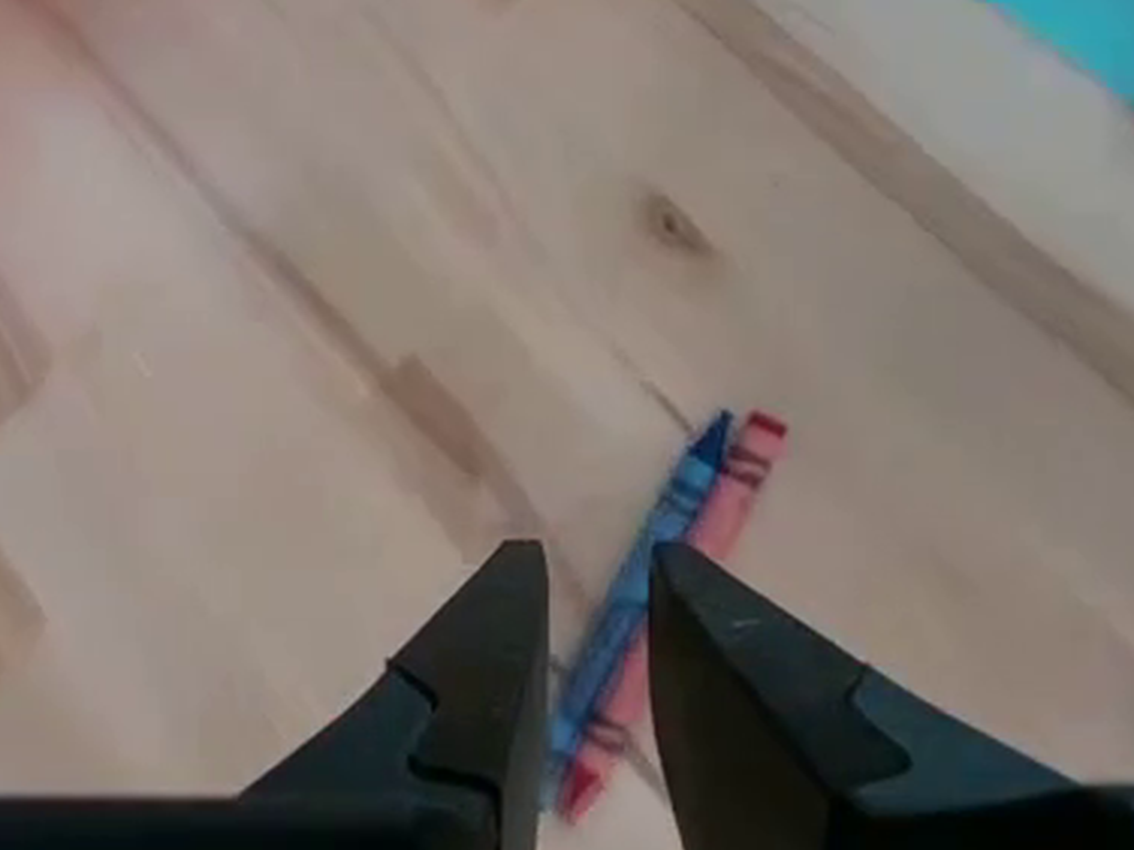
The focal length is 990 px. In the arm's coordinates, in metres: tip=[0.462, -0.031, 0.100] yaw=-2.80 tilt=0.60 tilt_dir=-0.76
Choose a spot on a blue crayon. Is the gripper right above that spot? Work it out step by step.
Blue crayon: pixel (692, 480)
Spot straight below the gripper: (714, 600)
Error right in the image ≈ -0.004 m
Error up in the image ≈ 0.025 m
Image right, in the arm's axes = (cos(yaw), sin(yaw)) = (cos(-2.80), sin(-2.80)) = (-0.942, -0.335)
Image up, in the arm's axes = (-sin(yaw), cos(yaw)) = (0.335, -0.942)
Move = error right · image right + error up · image up = -0.004 · (-0.942, -0.335) + 0.025 · (0.335, -0.942) = (0.012, -0.022) m
Target = tip + move = (0.462, -0.031) + (0.012, -0.022) = (0.474, -0.053) m
Distance to move = √(0.012² + (-0.022)²) = 0.025 m
Lined up (within 0.02 m)? 0.025 ≥ 0.02, so no
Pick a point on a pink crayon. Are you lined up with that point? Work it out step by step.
Pink crayon: pixel (758, 447)
Spot straight below the gripper: (714, 600)
Error right in the image ≈ 0.010 m
Error up in the image ≈ 0.030 m
Image right, in the arm's axes = (cos(yaw), sin(yaw)) = (cos(-2.80), sin(-2.80)) = (-0.942, -0.335)
Image up, in the arm's axes = (-sin(yaw), cos(yaw)) = (0.335, -0.942)
Move = error right · image right + error up · image up = 0.010 · (-0.942, -0.335) + 0.030 · (0.335, -0.942) = (0.001, -0.032) m
Target = tip + move = (0.462, -0.031) + (0.001, -0.032) = (0.463, -0.063) m
Distance to move = √(0.001² + (-0.032)²) = 0.032 m
Lined up (within 0.02 m)? 0.032 ≥ 0.02, so no
